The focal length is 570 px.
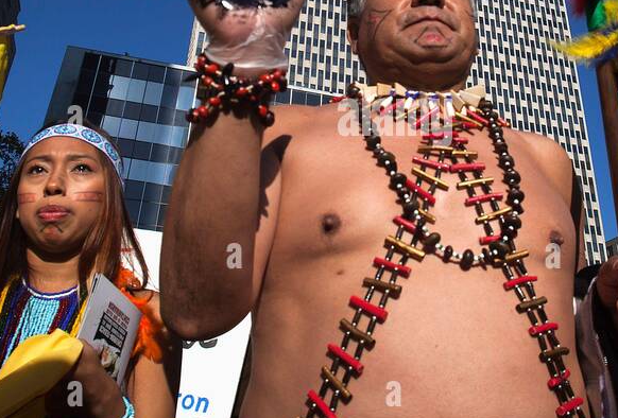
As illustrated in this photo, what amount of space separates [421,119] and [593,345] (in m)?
1.17

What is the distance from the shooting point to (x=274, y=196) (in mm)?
2237

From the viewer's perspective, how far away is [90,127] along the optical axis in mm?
3894

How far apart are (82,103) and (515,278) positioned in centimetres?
4874

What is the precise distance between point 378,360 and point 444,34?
1.50 metres

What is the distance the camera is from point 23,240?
353 centimetres

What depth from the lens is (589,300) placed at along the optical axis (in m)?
2.24

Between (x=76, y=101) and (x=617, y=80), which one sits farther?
(x=76, y=101)

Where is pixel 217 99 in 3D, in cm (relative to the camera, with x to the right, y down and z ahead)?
(-26, -33, 172)

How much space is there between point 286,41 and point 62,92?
150ft

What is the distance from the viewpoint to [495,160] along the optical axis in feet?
7.74

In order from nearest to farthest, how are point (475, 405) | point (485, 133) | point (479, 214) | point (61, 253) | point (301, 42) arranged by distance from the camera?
point (475, 405) → point (479, 214) → point (485, 133) → point (61, 253) → point (301, 42)

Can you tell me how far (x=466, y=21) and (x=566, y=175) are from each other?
2.96 ft

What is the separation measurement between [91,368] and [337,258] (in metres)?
1.12

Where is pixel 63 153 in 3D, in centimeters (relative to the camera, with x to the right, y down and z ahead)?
(-140, -34, 357)

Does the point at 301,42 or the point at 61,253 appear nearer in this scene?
the point at 61,253

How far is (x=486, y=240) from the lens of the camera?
2.04m

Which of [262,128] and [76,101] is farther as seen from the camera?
[76,101]

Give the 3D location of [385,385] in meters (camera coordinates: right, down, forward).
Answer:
(0.25, 0.53, 1.76)

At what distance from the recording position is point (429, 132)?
242 centimetres

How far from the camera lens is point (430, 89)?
104 inches

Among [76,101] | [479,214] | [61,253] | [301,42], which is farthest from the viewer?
[301,42]

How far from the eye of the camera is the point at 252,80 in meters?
1.70
